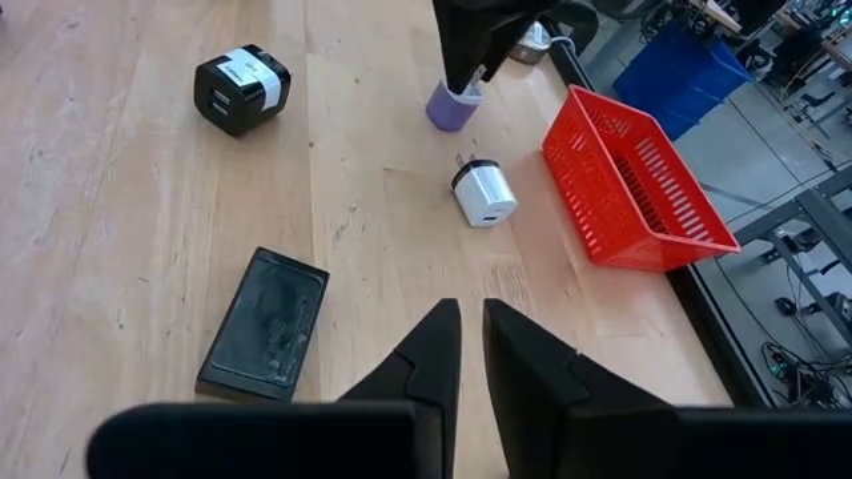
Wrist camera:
The white plug has a width of 3.2 cm.
Relative to the camera, the white plug sits at a depth of 27.1 cm.
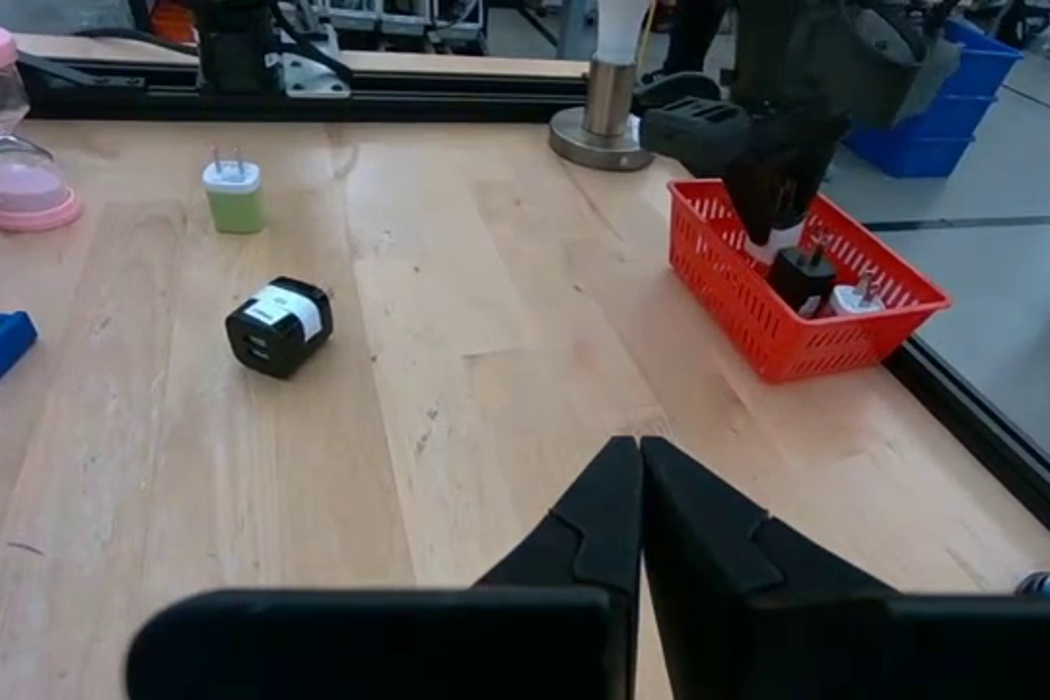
The black charger at 280,327 has a width of 5.0 cm.
Relative to the camera, the black charger at 280,327 sits at a depth of 29.0 cm.
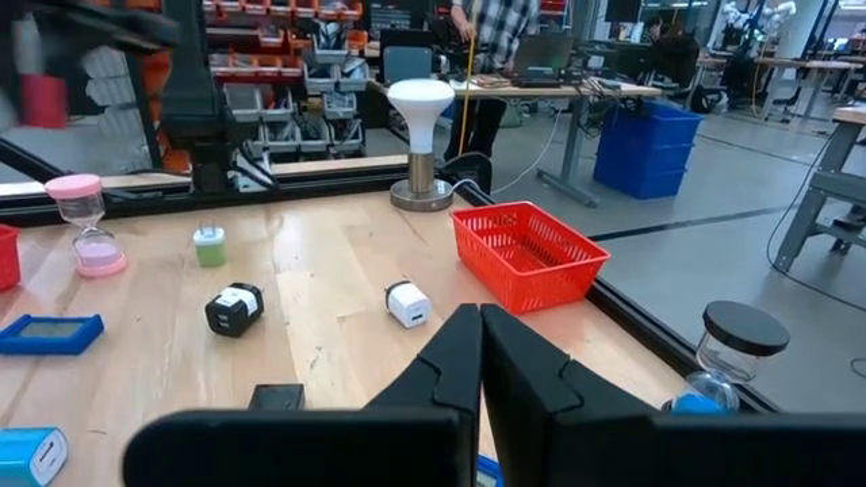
The white charger at 407,303 has a width of 3.3 cm.
Relative to the camera, the white charger at 407,303 sits at a depth of 39.7 cm.
